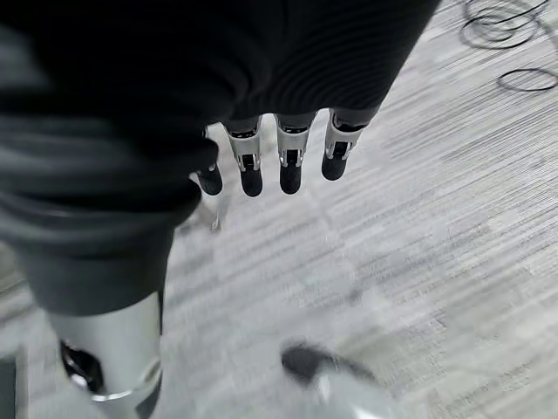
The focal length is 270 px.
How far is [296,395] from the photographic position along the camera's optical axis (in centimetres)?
60.0

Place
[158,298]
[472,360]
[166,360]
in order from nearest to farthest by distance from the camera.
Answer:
[158,298]
[472,360]
[166,360]

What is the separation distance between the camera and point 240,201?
811 mm

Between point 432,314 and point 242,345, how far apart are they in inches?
16.99

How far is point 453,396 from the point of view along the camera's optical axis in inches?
21.18

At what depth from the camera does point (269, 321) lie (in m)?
0.67

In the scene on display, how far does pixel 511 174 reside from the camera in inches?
25.62

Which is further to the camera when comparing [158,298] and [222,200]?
[222,200]

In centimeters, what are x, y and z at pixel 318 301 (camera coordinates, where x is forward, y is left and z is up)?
(65.5, -12.7, -18.8)

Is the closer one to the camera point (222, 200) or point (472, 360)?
point (472, 360)

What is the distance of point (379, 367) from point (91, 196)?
674 millimetres

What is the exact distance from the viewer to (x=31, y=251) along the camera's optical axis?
5.1 cm

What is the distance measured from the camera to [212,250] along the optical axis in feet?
2.55

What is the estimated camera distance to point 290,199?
2.530ft

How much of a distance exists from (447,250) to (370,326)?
24.8 centimetres

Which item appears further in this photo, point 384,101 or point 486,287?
point 384,101

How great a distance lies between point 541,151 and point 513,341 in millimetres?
455

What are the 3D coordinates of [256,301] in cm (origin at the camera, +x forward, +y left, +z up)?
(69.3, 2.2, -19.9)

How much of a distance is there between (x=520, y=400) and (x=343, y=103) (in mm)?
727

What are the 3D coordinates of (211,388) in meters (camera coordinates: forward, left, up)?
(0.647, 0.127, -0.389)

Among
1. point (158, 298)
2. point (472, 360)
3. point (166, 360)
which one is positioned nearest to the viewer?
point (158, 298)

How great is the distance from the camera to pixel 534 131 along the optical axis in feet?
2.21

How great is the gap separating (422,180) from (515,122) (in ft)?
0.92
